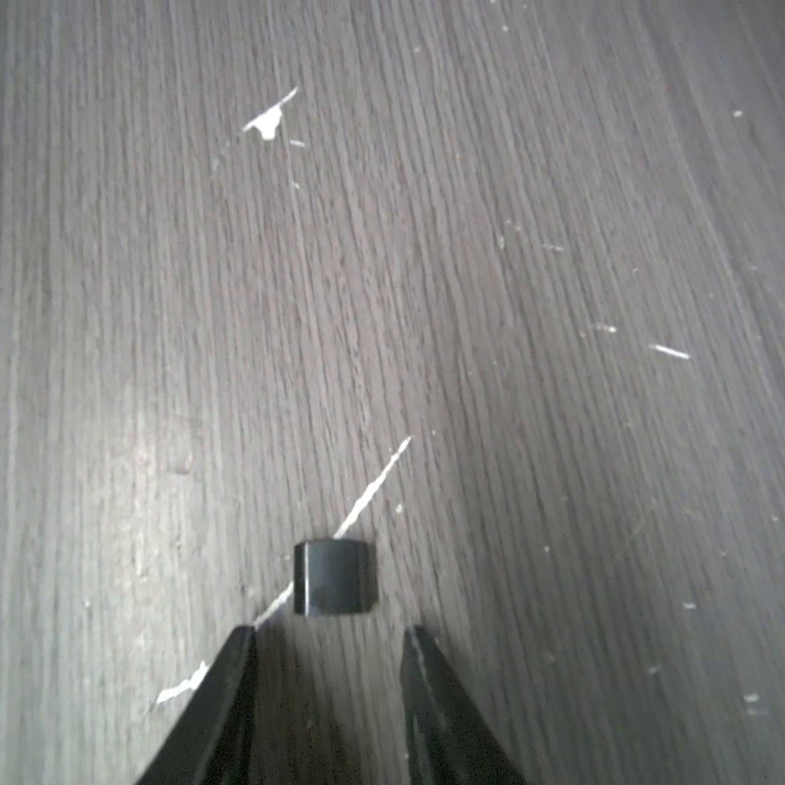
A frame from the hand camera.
[request] will need to grip the black cover at (337, 577), how wide is it
Report lengths in cm. No need to be exact.
[reply] 2 cm.
